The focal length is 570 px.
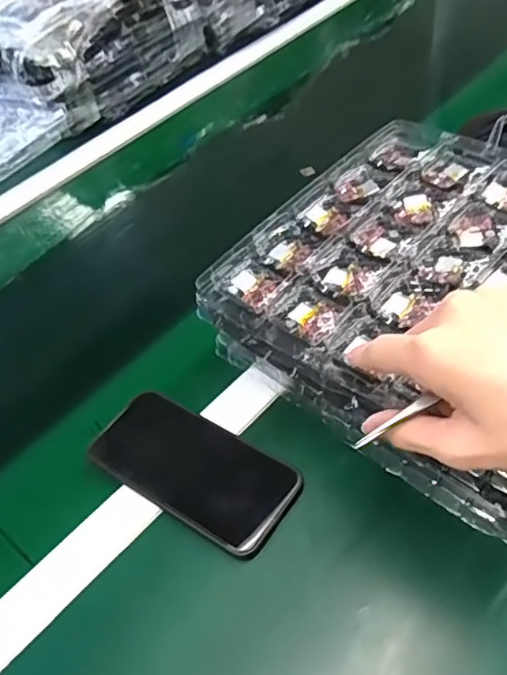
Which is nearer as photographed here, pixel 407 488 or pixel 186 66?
pixel 407 488

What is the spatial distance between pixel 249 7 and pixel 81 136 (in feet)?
1.12

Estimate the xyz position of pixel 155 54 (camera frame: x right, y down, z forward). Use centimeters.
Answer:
(-13.4, -38.7, 87.1)

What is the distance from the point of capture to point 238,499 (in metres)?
0.40

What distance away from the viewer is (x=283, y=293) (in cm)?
43.0

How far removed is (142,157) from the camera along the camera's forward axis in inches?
35.65

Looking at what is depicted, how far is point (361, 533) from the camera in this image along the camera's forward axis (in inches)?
15.01

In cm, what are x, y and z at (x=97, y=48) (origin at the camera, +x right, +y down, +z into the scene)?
(-19.7, -36.3, 80.5)

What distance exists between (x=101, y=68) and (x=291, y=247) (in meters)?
0.49

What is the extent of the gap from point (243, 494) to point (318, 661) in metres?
0.12

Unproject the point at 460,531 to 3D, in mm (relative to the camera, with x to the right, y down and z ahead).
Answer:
(144, 135, 372)

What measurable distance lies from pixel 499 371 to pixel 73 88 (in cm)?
71.8

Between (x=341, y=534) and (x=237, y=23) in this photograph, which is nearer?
(x=341, y=534)

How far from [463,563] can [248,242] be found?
286mm

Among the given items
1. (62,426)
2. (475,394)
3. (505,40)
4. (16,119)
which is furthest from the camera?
(505,40)

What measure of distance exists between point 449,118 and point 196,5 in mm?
775

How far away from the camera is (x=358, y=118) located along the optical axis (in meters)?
1.42

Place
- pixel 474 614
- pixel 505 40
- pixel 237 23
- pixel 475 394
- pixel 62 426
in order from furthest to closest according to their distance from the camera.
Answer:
pixel 505 40
pixel 237 23
pixel 62 426
pixel 474 614
pixel 475 394

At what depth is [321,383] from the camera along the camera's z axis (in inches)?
15.43

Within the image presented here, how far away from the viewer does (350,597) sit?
1.159 ft

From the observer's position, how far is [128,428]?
1.470ft

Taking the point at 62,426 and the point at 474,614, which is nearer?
the point at 474,614

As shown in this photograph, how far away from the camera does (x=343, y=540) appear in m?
0.38
